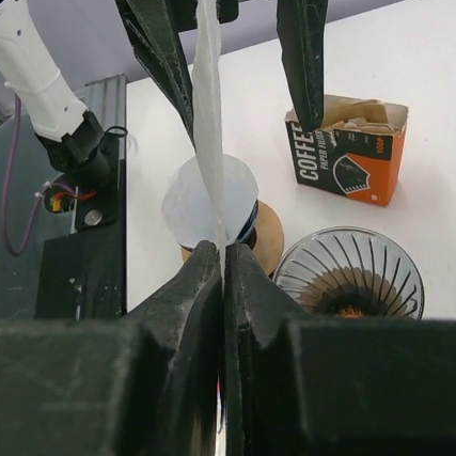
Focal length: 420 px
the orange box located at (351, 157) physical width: 14.0 cm
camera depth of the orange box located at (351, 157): 52.0 cm
